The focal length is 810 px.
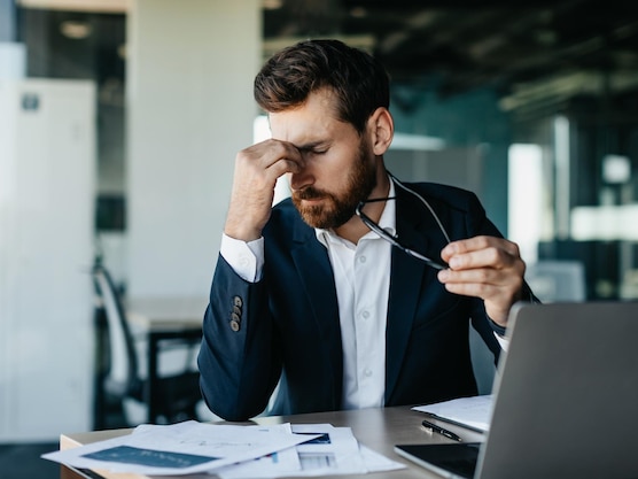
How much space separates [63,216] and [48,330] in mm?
568

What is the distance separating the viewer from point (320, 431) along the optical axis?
1.27 metres

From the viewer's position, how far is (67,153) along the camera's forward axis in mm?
3970

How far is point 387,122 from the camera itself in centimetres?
193

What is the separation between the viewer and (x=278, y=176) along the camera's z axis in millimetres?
1569

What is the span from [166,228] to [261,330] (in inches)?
107

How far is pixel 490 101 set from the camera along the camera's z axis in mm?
7211

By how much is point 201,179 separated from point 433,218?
255 centimetres

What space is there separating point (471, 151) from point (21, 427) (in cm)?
310

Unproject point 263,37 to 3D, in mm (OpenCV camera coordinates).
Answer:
(-304, -1102, 4415)

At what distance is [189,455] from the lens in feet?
3.58

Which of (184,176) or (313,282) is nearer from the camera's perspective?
(313,282)

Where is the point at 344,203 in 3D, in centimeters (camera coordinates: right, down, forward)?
(6, -8, 175)

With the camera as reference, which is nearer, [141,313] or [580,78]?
[141,313]

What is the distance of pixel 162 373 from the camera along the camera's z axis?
3.80 meters

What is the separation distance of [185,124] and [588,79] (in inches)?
154

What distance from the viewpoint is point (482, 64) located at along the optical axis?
7.34 metres

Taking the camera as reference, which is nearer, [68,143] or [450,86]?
[68,143]

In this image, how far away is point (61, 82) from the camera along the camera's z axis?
13.0 feet

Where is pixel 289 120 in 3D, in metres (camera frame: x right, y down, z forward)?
(-0.06, -0.26, 1.75)

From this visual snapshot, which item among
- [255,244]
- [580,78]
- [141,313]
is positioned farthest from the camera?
[580,78]

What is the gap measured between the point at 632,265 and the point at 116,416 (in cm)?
420

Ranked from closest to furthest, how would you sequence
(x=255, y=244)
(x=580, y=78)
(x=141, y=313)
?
(x=255, y=244) → (x=141, y=313) → (x=580, y=78)
